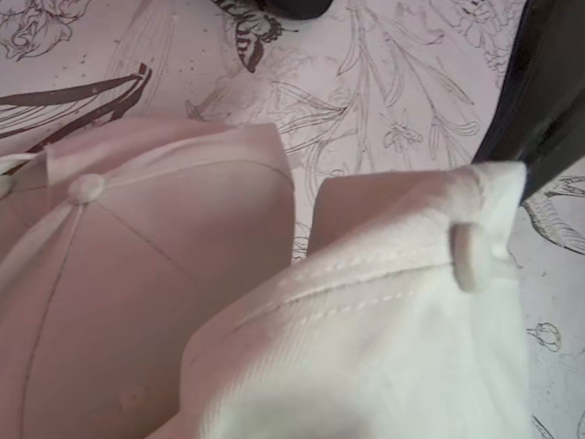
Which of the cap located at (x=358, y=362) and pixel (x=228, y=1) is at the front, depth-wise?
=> cap located at (x=358, y=362)
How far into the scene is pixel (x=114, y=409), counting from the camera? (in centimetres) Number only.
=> 13.2
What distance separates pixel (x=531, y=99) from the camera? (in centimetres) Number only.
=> 15.2
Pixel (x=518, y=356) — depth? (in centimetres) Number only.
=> 12.4
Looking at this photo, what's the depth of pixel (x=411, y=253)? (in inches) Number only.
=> 4.1
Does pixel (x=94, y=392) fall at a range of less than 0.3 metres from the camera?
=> yes
